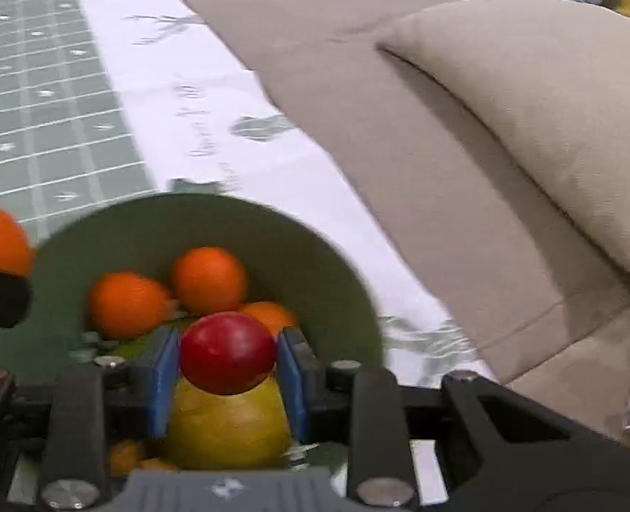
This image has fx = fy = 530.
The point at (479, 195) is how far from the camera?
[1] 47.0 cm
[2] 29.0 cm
1

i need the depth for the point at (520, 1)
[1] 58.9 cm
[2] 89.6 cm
1

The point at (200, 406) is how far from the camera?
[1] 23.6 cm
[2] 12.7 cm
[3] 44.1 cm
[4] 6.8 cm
1

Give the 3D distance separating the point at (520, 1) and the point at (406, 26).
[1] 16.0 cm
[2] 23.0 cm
1

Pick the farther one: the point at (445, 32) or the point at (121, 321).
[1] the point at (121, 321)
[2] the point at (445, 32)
2

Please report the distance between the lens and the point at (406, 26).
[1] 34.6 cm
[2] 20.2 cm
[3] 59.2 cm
3

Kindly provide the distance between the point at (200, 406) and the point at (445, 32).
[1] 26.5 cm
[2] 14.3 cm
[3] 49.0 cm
3

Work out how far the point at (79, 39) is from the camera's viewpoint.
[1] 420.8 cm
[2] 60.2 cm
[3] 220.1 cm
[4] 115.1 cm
2

